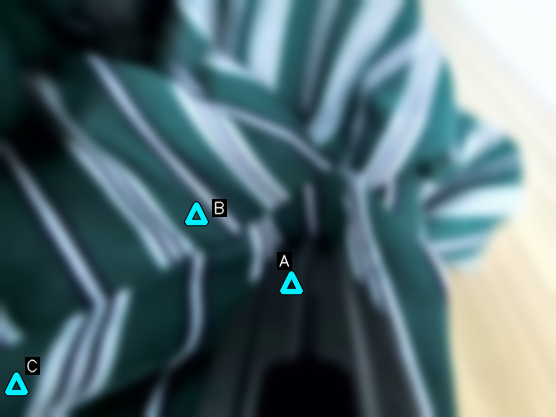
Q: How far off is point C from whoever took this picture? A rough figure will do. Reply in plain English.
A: About 7 cm.
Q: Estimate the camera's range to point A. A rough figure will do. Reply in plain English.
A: Point A sits about 7 cm away.
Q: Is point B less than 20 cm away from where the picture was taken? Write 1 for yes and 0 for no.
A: 1
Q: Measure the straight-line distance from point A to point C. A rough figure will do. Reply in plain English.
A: Roughly 8 cm in a straight line.
